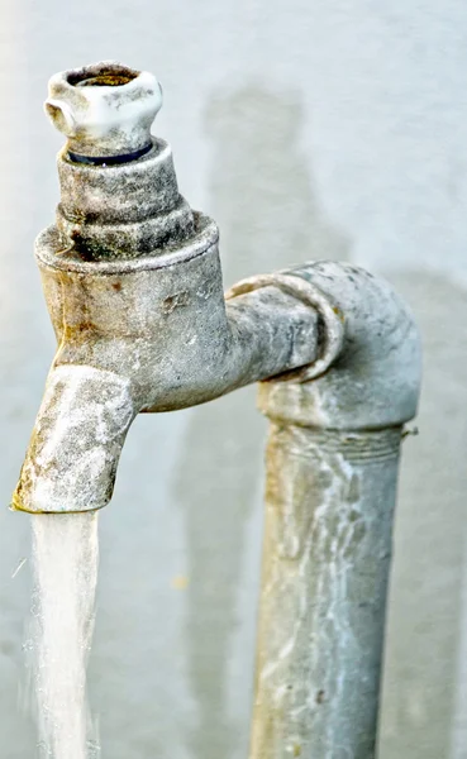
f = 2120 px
- Estimate, in the real 3D scene, the distance from the pipe elbow seen at <360, 359> to the black rubber washer seen at <109, 157>. In centimetres, please.
- Looks like 8.6 cm.
- What would a ruler say the faucet spout is, lengthwise (centimetres)?
- Roughly 2.4 cm.
- For a 1 cm opening, is the metal pipe seen at <330, 529> narrow enough?
- No.
- How broad is the pipe elbow seen at <360, 359> (centimetres)?
- The pipe elbow seen at <360, 359>: about 2.9 cm.
- Give your best guess for how wide the faucet spout is. In centimetres, please.
- That'd be about 1.4 cm.
- What would the black rubber washer measure tip to tip (centimetres)?
- My estimate is 1.2 cm.
- How wide must the gripper open to fit around the faucet handle (centimetres)?
- About 1.7 cm.
